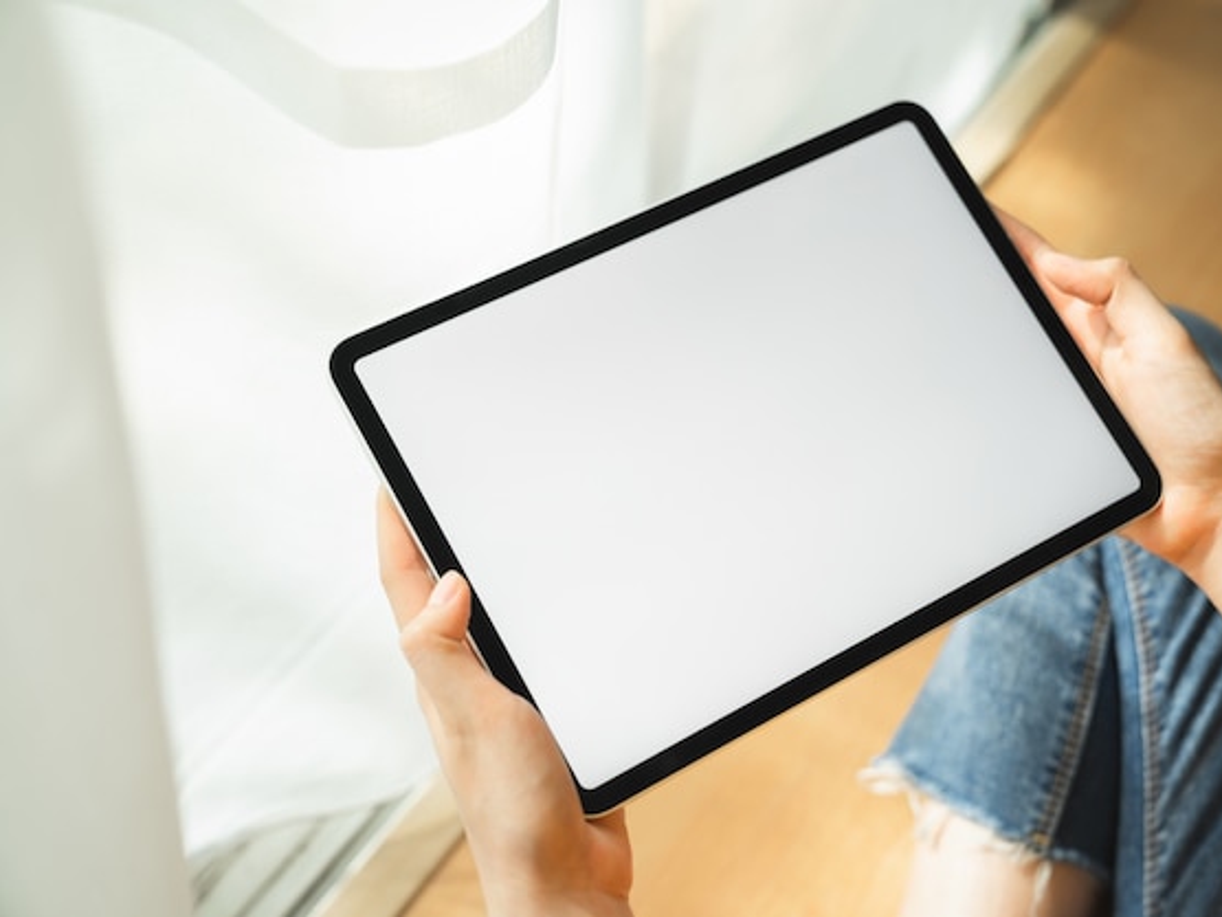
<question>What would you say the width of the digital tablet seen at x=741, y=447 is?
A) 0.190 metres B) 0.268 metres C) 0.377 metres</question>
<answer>B</answer>
